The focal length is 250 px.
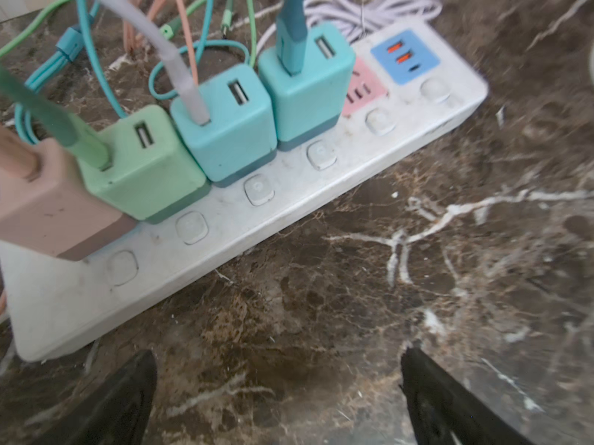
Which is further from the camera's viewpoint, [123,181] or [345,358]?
[345,358]

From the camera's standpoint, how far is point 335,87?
0.386ft

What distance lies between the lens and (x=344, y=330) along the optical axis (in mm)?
150

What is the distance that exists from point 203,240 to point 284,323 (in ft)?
0.220

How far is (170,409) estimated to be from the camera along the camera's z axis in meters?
0.135

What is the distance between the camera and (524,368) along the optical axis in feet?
0.486

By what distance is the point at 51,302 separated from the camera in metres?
0.119

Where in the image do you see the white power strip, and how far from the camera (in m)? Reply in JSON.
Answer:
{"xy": [272, 200], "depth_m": 0.140}

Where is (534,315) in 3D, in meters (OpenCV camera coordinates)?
(0.138, 0.051, 0.156)

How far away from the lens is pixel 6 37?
208 millimetres

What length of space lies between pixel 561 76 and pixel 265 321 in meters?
0.279

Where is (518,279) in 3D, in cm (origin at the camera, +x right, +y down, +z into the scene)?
(13.4, 3.2, 16.2)

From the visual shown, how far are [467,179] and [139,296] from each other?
0.707 feet

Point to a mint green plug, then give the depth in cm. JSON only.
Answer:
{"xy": [144, 170], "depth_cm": 9.5}

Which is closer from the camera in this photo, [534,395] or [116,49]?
[534,395]

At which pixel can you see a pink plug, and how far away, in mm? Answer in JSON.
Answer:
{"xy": [41, 207], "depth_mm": 89}

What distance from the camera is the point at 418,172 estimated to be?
18.0cm

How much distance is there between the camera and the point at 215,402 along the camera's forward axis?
13.7cm

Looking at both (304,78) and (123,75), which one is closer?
(304,78)

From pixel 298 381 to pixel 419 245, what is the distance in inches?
4.22
